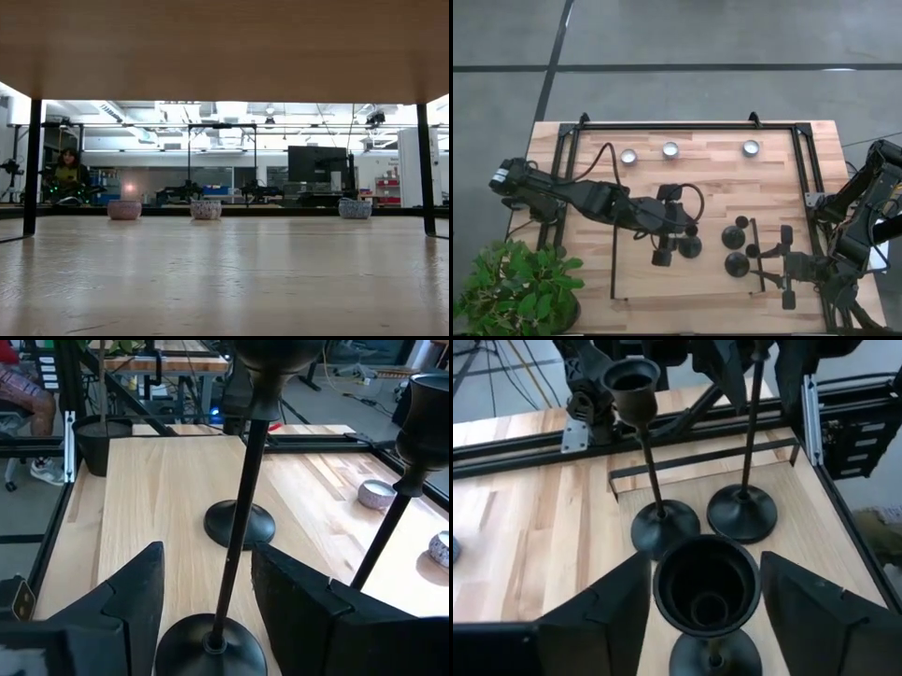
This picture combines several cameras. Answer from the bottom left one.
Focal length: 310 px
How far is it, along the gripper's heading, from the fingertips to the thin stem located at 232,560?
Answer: 1.3 centimetres
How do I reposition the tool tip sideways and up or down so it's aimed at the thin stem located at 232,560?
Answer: right 0.9 centimetres and down 0.8 centimetres
